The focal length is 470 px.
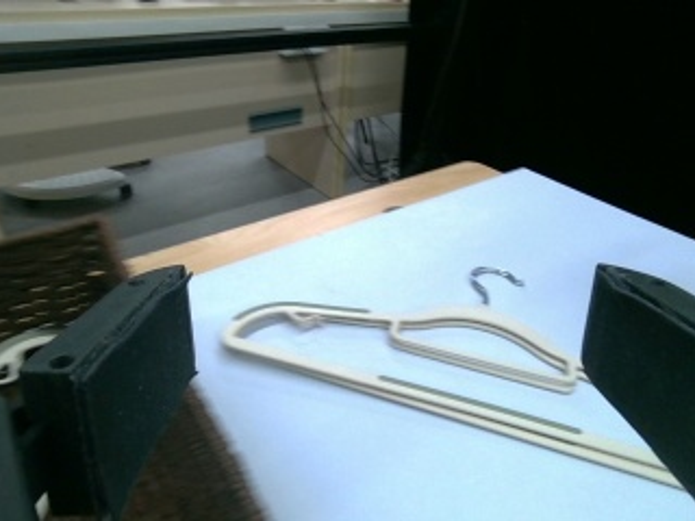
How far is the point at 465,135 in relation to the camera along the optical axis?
1.56 meters

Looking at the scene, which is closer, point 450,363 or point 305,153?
point 450,363

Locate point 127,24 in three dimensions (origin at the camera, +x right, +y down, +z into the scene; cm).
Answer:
(-56.3, -60.1, 118.4)

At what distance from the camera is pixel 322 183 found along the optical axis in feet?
6.54

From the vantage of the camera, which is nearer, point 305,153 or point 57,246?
point 57,246

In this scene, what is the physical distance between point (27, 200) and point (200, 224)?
0.71 meters

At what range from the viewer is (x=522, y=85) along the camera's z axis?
1.29 m

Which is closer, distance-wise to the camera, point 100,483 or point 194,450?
point 100,483

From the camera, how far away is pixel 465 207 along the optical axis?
0.64 metres

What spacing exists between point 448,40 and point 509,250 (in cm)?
111.9

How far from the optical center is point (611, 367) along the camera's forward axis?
3.57 inches

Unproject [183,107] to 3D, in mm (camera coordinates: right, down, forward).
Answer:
(-501, -467, 1426)

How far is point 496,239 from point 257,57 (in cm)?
120.0

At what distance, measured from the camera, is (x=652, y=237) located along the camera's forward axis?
0.59m

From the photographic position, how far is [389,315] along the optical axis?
43.1cm

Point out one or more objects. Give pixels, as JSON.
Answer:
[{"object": "table hanger", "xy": [444, 359]}]

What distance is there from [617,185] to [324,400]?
1036 millimetres

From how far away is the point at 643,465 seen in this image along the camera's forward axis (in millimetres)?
322
